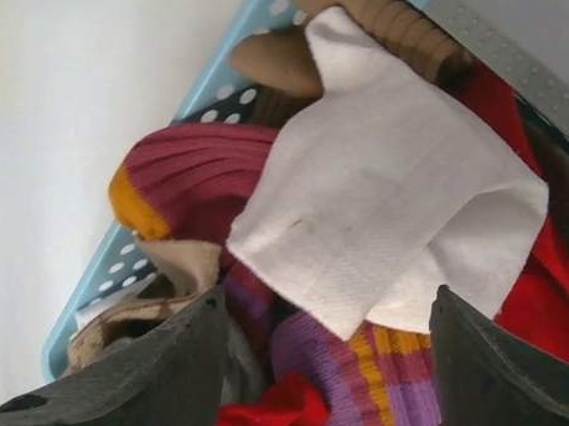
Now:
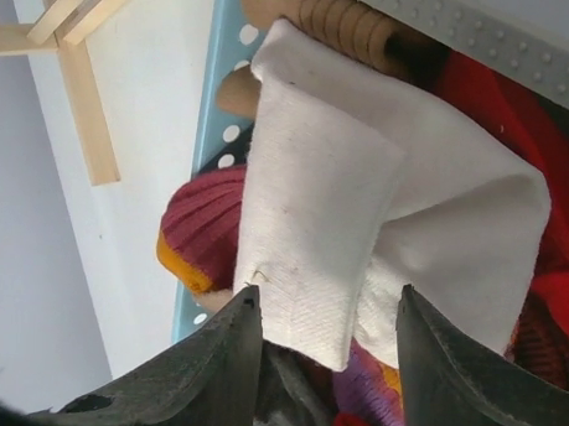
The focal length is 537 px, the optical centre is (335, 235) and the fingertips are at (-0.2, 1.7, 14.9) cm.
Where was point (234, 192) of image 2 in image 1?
[219, 148]
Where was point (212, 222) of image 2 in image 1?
[184, 171]
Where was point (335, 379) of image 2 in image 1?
[275, 340]
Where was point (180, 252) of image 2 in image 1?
[144, 193]
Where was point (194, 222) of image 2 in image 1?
[165, 167]
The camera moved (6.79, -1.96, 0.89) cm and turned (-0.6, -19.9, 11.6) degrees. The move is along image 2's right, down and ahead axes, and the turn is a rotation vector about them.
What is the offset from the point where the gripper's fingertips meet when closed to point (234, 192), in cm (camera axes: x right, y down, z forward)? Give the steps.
Same point in image 1: (219, 148)
Lens distortion: small
With the camera's turn undone = (219, 148) rotated by (0.6, 19.9, -11.6) degrees = (391, 150)
Shift in x = 391 − 234 = 157 px
Pixels from centre = 391 − 335 = 56 px
Depth = (focal length × move right − pixels from centre × move ahead) ÷ shift = (537 × 6.79 − 56 × 0.89) ÷ 157 = (3646.23 − 49.84) ÷ 157 = 3596.39 ÷ 157 = 22.9 cm
Right of the camera = (x − centre x) × depth ÷ focal length = (234 − 335) × 22.9 ÷ 537 = -4.3 cm
Down from the camera = (y − centre y) × depth ÷ focal length = (192 − 235) × 22.9 ÷ 537 = -1.8 cm
From the fingertips = (right, down, depth) − fingertips = (-4.3, -1.8, 22.9) − (-0.2, 1.7, 14.9) = (-4.1, -3.5, 8.0) cm
Is that point where the fingertips would close? no
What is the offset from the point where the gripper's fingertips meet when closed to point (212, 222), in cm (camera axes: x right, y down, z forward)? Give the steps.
Same point in image 1: (184, 171)
Lens distortion: small
With the camera's turn undone = (184, 171) rotated by (0.6, 19.9, -11.6) degrees = (363, 180)
Shift in x = 363 − 212 = 151 px
Pixels from centre = 363 − 335 = 28 px
Depth = (focal length × move right − pixels from centre × move ahead) ÷ shift = (537 × 6.79 − 28 × 0.89) ÷ 151 = (3646.23 − 24.92) ÷ 151 = 3621.31 ÷ 151 = 24.0 cm
Right of the camera = (x − centre x) × depth ÷ focal length = (212 − 335) × 24.0 ÷ 537 = -5.5 cm
Down from the camera = (y − centre y) × depth ÷ focal length = (222 − 235) × 24.0 ÷ 537 = -0.6 cm
From the fingertips = (right, down, depth) − fingertips = (-5.5, -0.6, 24.0) − (-0.2, 1.7, 14.9) = (-5.3, -2.3, 9.1) cm
Is that point where the fingertips would close? no
